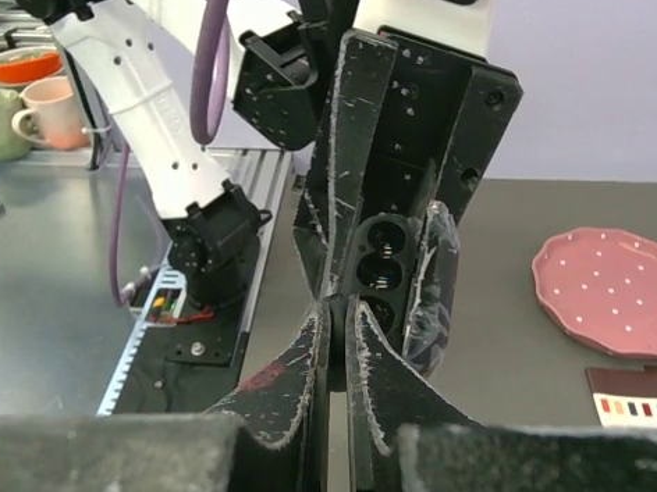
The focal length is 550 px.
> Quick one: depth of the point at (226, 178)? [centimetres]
about 54.9 centimetres
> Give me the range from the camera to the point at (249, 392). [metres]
about 0.088 metres
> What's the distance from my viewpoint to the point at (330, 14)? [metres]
about 0.289 metres
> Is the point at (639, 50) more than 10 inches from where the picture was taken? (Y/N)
Y
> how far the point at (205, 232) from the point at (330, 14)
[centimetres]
about 29.1 centimetres
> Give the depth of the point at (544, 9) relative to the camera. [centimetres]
about 67.9 centimetres
